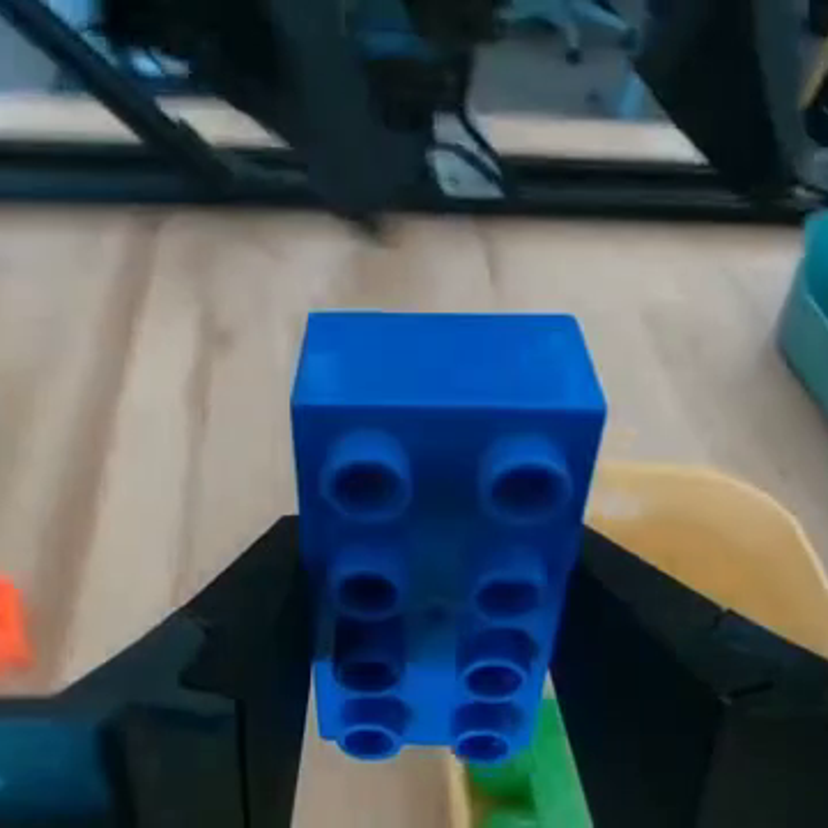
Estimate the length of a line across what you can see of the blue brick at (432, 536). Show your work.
Real size ≈ 3.2 cm
Endpoints: (303, 535), (579, 538)
Size in pixels = √((579 - 303)² + (538 - 535)²) = 276 px
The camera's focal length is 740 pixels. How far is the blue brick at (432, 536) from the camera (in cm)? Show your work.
Distance from the camera = focal length · real size / size in pixels = 740 · 3.2 / 276 = 8.6 cm
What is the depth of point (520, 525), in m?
0.08
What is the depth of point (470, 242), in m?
0.54
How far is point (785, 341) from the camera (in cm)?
46.1
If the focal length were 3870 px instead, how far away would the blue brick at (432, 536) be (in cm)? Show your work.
Distance from the camera = focal length · real size / size in pixels = 3870 · 3.2 / 276 = 44.9 cm
